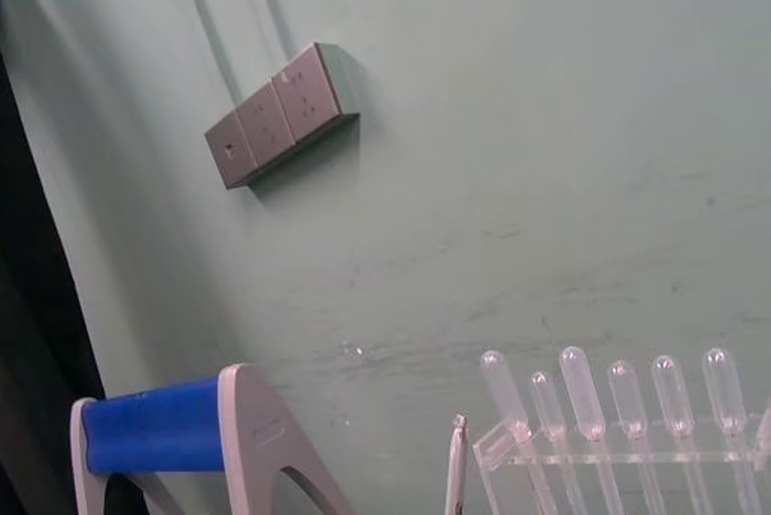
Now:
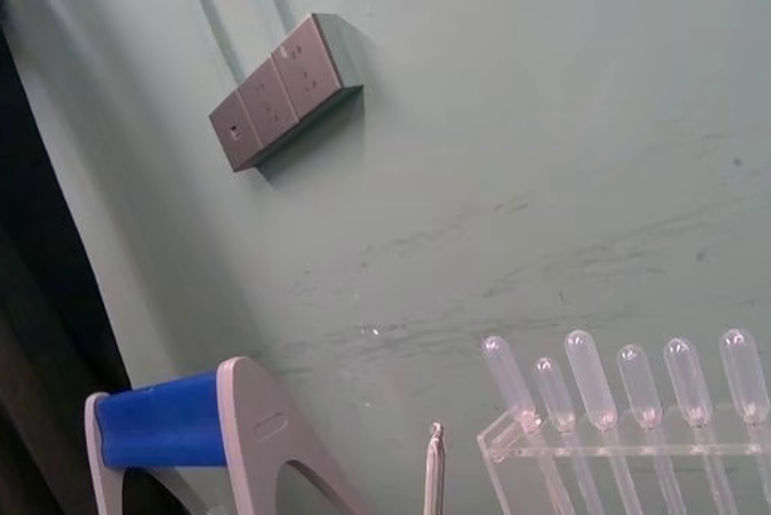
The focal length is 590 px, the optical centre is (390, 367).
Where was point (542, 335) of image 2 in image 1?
[524, 357]
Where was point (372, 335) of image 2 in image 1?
[355, 354]
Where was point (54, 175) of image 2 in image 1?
[40, 183]
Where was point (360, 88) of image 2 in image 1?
[357, 116]
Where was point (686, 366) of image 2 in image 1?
[672, 381]
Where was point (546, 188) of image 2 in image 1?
[532, 218]
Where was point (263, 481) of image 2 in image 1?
[259, 485]
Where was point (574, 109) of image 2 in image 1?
[562, 146]
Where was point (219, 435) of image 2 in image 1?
[218, 439]
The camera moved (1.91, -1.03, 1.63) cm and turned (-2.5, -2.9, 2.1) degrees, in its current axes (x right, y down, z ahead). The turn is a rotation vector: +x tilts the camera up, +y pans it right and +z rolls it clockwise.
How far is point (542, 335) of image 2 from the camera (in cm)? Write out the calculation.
Same point in image 1: (524, 357)
Lens distortion: small
Without the rotation = (524, 357) rotated by (2.5, 2.9, -2.1) degrees = (555, 325)
Parallax in x = 555 - 542 = 13 px
Pixels from centre = 555 - 390 = 165 px
Depth = (focal length * move right - pixels from centre * move ahead) / parallax = (590 * 1.91 - 165 * 1.63) / 13 = (1126.9 - 268.95) / 13 = 857.95 / 13 = 66.0 cm
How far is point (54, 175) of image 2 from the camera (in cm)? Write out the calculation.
Same point in image 1: (40, 183)
Lens distortion: small
Without the rotation = (40, 183) rotated by (2.5, 2.9, -2.1) degrees = (68, 172)
Parallax in x = 68 - 54 = 14 px
Pixels from centre = 68 - 390 = -322 px
Depth = (focal length * move right - pixels from centre * move ahead) / parallax = (590 * 1.91 - (-322) * 1.63) / 14 = (1126.9 - (-524.86)) / 14 = 1651.76 / 14 = 118.0 cm
